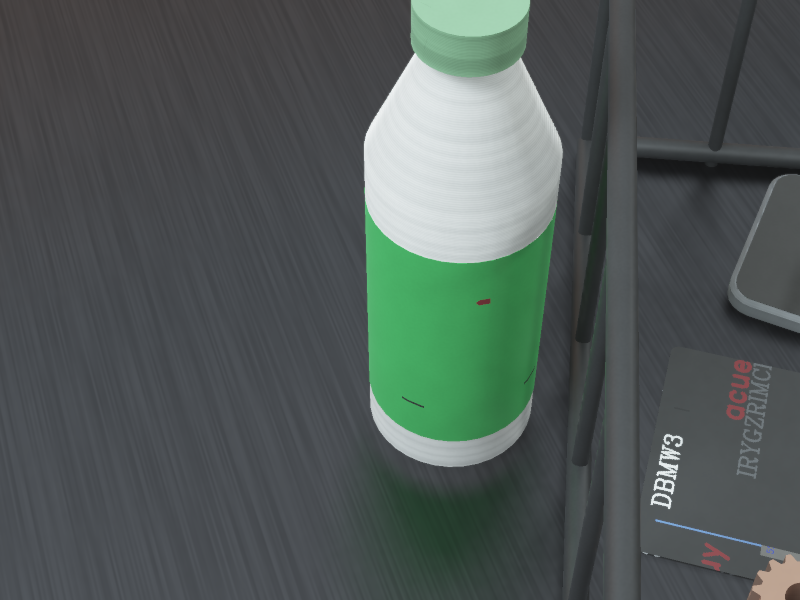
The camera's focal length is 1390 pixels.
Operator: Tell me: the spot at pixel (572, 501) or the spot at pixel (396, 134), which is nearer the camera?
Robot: The spot at pixel (396, 134).
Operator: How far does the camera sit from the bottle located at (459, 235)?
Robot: About 0.377 m.
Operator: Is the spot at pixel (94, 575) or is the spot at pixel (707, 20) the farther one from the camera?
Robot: The spot at pixel (707, 20).
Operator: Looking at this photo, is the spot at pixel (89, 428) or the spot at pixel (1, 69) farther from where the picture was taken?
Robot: The spot at pixel (1, 69).
